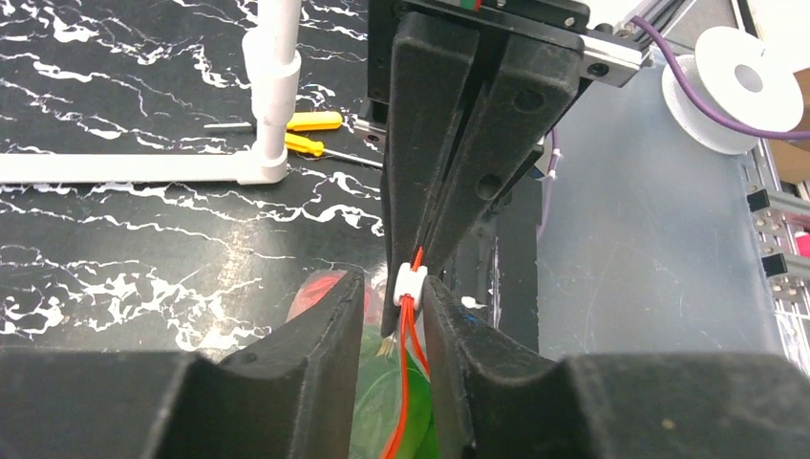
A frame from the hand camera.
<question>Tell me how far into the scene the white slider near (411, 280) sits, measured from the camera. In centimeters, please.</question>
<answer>14.9</answer>
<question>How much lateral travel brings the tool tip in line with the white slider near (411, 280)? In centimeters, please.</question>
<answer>right 0.7</answer>
